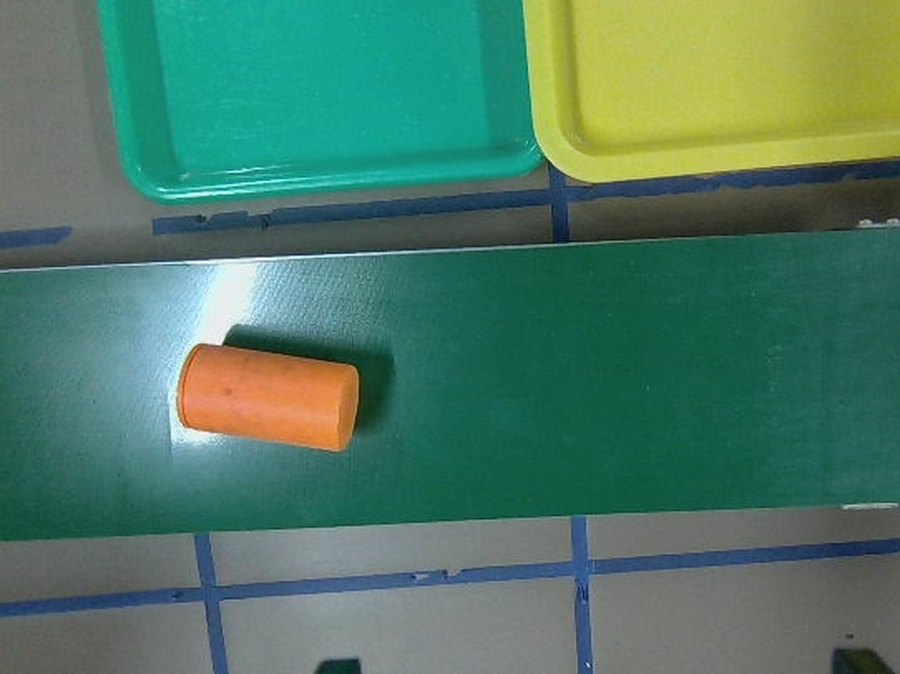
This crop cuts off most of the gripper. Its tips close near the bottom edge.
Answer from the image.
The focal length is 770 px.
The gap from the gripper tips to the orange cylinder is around 29 cm.
